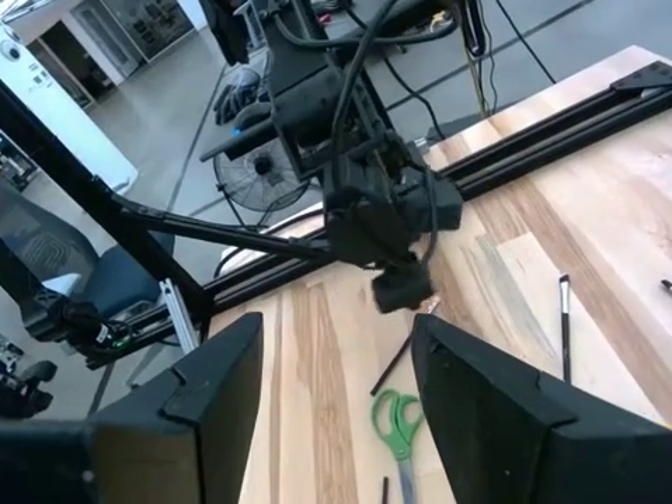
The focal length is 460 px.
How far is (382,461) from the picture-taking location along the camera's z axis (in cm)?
45.2

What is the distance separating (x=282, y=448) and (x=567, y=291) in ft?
1.15

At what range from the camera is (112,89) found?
5522 mm

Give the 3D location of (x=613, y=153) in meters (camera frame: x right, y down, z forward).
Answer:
(0.342, -0.122, 0.592)

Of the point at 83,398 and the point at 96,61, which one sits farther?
the point at 96,61

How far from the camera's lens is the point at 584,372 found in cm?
42.5

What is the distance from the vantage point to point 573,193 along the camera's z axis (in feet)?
1.90

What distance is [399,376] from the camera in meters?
0.51

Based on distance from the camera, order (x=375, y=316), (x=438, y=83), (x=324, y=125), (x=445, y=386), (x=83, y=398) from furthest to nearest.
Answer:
(x=438, y=83) > (x=83, y=398) > (x=375, y=316) > (x=324, y=125) > (x=445, y=386)

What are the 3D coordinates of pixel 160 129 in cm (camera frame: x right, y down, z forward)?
(-195.8, -136.1, 491.5)

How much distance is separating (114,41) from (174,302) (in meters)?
5.66

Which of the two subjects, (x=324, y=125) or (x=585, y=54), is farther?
(x=585, y=54)

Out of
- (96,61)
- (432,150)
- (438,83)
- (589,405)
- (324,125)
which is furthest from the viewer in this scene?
(96,61)

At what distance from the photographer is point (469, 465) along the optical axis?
0.262ft

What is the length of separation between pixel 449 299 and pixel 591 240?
163 millimetres

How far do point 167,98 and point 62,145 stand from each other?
5.08 metres

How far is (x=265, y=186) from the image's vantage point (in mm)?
2498

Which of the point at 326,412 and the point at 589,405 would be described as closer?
the point at 589,405

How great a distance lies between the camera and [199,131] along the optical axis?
13.988ft

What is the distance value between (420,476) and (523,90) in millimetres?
2302

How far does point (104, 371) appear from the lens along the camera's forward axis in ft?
7.72

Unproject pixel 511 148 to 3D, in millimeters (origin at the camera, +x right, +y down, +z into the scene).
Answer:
(248, -148, 670)

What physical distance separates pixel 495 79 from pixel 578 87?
2010 mm
